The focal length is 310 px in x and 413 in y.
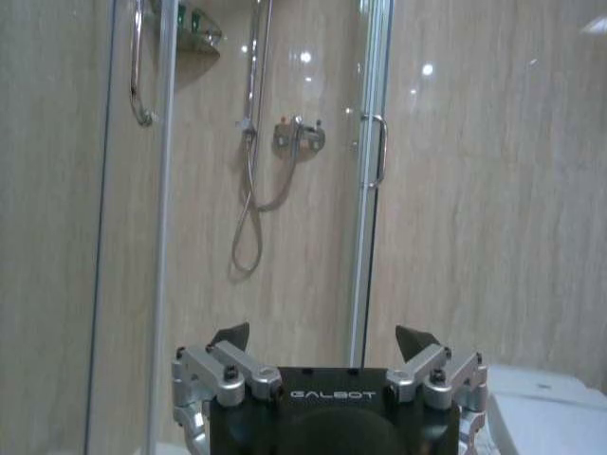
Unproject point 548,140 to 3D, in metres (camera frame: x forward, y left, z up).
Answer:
(1.218, -0.949, 0.258)

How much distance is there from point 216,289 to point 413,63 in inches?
40.83

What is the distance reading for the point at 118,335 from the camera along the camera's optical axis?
1.025 metres

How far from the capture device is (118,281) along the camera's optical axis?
3.329 feet

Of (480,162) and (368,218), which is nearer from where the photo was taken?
(368,218)

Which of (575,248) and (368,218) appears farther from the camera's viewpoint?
(575,248)

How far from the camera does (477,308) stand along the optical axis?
1222 mm

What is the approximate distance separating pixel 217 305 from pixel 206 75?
69.8cm

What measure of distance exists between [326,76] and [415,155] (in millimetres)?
428

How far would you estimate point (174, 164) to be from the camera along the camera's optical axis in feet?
3.964

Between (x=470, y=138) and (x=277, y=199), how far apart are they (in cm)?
78.8

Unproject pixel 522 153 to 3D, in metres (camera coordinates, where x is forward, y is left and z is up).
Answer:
(1.222, -0.847, 0.223)

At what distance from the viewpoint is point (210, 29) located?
1.226m

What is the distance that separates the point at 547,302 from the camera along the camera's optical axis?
3.982 ft

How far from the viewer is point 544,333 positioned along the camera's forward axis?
121.3 centimetres

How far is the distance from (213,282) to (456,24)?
1232 mm

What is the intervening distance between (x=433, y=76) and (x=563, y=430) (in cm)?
97.3

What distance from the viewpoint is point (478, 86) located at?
48.32 inches

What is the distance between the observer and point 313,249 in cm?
123.7

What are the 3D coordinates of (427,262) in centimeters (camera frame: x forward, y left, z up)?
(123.0, -47.5, -10.0)
